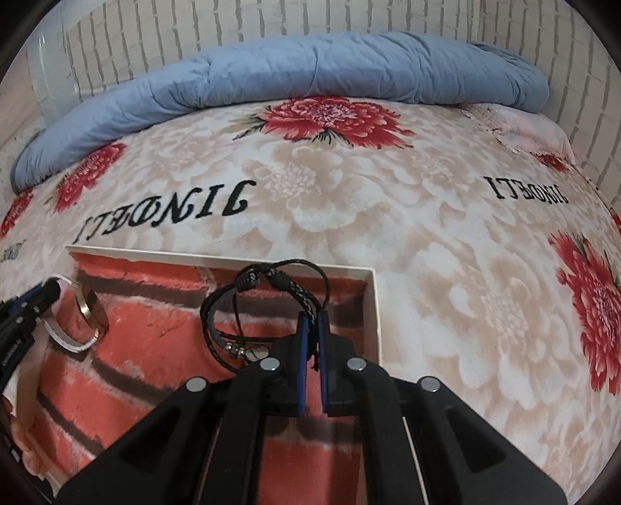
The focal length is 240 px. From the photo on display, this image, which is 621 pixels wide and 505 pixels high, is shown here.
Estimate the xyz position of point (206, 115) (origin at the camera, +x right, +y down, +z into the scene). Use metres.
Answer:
(-0.229, -0.304, 0.421)

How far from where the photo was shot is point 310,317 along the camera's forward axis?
0.12 meters

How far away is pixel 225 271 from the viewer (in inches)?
6.55

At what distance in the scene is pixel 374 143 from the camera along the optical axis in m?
0.31

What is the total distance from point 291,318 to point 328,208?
0.363ft

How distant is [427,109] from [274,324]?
56.8 centimetres

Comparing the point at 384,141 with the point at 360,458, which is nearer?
the point at 360,458

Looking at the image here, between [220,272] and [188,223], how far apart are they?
9.3 cm

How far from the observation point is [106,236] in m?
0.21

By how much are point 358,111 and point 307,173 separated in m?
0.25

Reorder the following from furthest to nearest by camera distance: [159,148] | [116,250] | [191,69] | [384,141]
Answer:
[191,69] → [159,148] → [384,141] → [116,250]

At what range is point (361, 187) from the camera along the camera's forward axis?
0.763ft

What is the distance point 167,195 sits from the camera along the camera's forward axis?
24.9 cm

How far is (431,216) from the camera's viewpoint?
0.21m

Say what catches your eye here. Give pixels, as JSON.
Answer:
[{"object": "watch", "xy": [87, 315]}, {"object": "black braided cord bracelet", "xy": [248, 310]}]

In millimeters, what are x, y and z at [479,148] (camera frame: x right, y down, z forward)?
(313, -198, 333)

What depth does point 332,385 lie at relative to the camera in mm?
72
